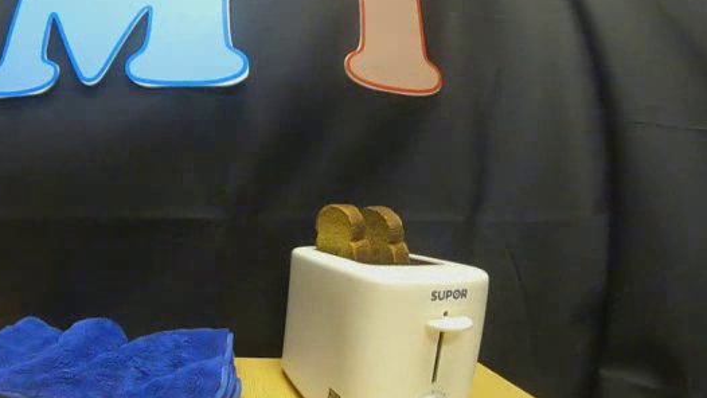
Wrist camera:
Prompt: How far does point (58, 330) lie from the point of view of this shot? Use cm.
Response: 39.5

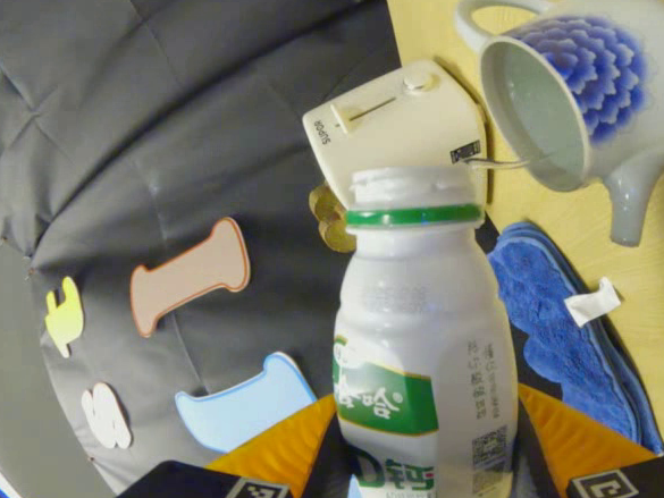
Prompt: How far does point (193, 390) lie from the point of view of this shot? Use cm.
Response: 60.4

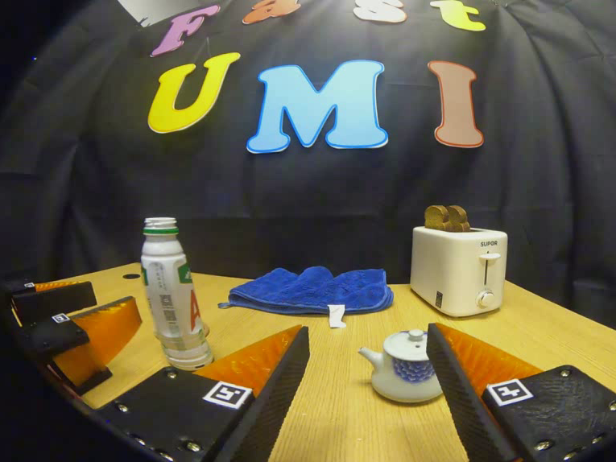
Prompt: How far does point (540, 223) lie from the point of view of this shot? Use cm.
Response: 45.3

